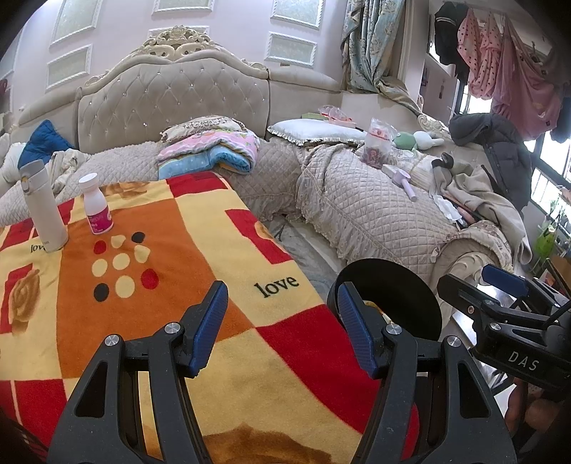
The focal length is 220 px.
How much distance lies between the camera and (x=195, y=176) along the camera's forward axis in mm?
519

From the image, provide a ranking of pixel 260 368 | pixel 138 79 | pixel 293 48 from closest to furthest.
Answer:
pixel 260 368 < pixel 138 79 < pixel 293 48

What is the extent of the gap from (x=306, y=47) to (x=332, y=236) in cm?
175.8

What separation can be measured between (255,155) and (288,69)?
44.39 inches

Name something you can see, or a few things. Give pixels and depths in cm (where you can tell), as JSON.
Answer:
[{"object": "tall white thermos", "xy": [45, 207]}, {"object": "pink label", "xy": [100, 221], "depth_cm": 29.2}, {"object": "sofa", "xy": [357, 200], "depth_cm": 90.3}, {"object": "clear plastic bag", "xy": [375, 148]}]

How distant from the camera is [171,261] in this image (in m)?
0.278

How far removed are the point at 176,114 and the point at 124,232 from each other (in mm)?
1248

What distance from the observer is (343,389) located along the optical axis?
169 millimetres

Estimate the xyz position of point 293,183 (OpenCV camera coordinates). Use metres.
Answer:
(0.060, -0.278, 1.203)

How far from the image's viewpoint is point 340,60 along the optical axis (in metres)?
1.634

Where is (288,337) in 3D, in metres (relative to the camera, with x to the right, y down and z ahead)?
(0.006, 0.111, 0.215)

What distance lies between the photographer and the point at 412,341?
0.213 feet

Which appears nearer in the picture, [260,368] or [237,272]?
[260,368]

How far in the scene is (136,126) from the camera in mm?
1097

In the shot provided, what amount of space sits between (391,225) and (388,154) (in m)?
0.563

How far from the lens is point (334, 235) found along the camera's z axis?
3.472 ft

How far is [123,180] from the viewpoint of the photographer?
78.9cm

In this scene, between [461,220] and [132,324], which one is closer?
[132,324]
